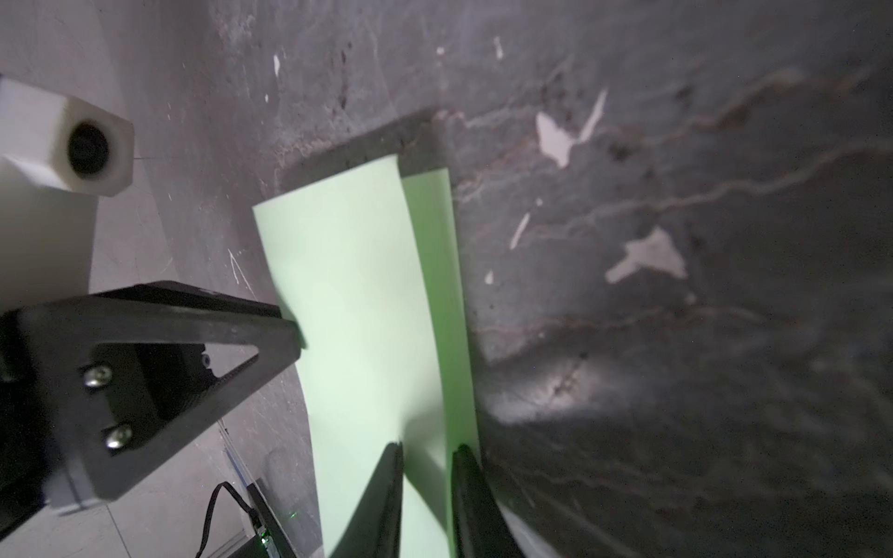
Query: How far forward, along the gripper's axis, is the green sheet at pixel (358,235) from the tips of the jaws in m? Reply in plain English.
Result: Measured along the approach axis, the fingertips are short of the green sheet by 0.029 m.
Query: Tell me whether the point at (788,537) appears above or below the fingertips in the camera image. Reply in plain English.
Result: The point at (788,537) appears below the fingertips in the camera image.
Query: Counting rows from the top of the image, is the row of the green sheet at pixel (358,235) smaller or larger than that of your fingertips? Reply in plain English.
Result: The row number is smaller for the green sheet at pixel (358,235).
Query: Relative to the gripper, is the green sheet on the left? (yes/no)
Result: Yes
